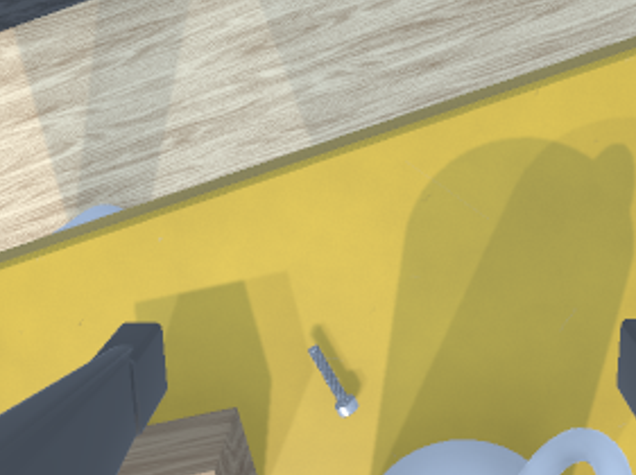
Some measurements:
### If I wanted my jaws lined up with the bolt, how far would I slide sideways?
I'd say 0.6 in left.

### How far from the camera would you say the bolt is?
I'd estimate 9.7 in.

### With 6.2 in more along my pointing direction, would I still be short of the point at (505,127)? Yes or no?
no

### Determine if the point at (505,127) is positioned left of the end effector. Yes or no?
no

### Along the approach axis, how far is the point at (338,317) ahead of the jaws?
I'd say 3.3 in.

### In the left-right direction, how far is the point at (338,317) from the fingers?
Best guess: 0.7 in left.

